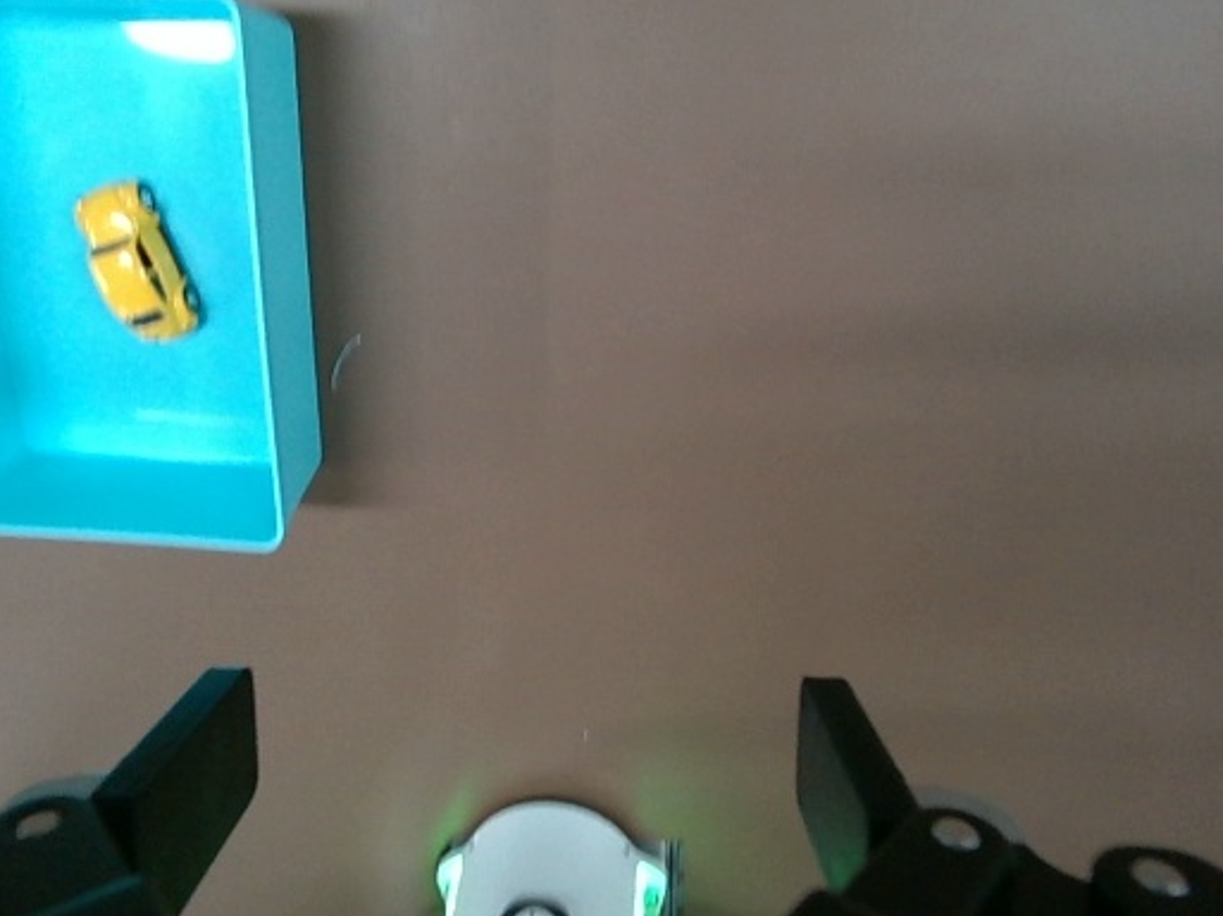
Q: Which half, top or bottom, does the yellow beetle car occupy after the frame is given a three-quarter turn clockwise?
(a) top
(b) bottom
A: (b)
Q: If arms enter from the left and right edges of the photo and the nearer arm always does the grasp, should the right arm take the yellow beetle car?
(a) yes
(b) no
A: (b)
